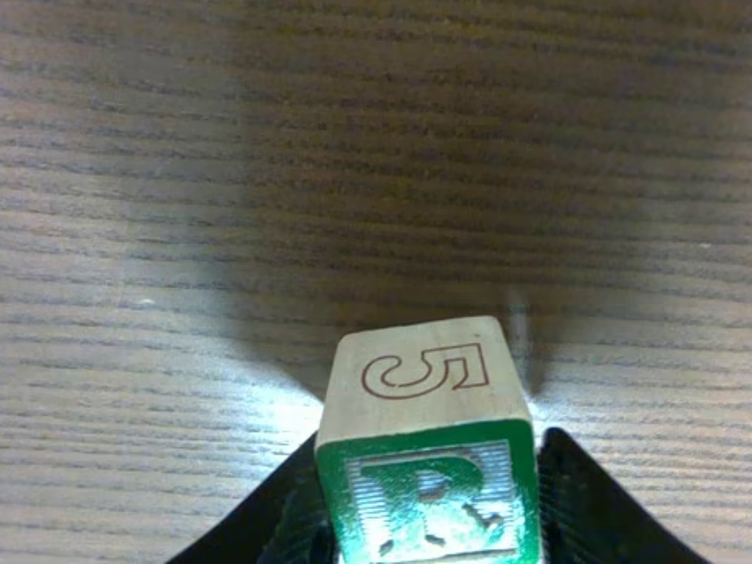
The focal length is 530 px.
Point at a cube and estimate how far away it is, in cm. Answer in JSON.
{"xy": [424, 442], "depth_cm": 7.3}
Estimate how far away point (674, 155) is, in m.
0.088
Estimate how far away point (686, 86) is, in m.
0.084
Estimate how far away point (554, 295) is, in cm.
9.8
